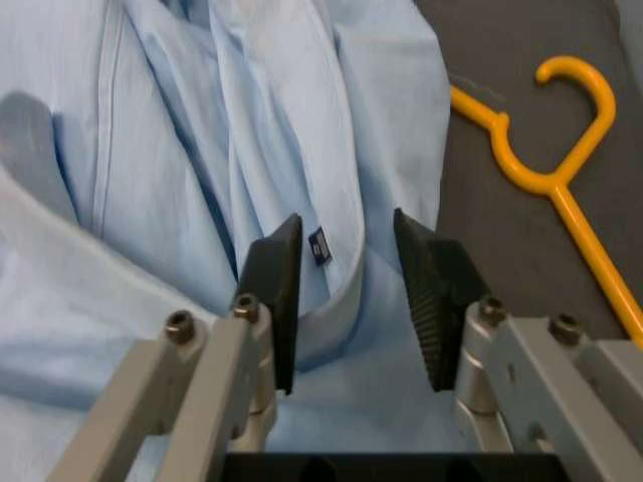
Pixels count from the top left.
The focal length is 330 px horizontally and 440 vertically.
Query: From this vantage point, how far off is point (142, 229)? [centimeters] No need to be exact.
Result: Around 17 cm.
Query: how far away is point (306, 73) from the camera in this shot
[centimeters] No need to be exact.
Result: Its depth is about 18 cm.
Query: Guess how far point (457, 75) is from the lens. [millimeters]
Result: The camera is 253 mm from point (457, 75).
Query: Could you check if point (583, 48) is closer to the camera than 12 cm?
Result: No
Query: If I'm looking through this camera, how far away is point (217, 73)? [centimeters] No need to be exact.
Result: About 20 cm.
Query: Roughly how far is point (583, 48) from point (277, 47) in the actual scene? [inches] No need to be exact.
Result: It's about 10 in.
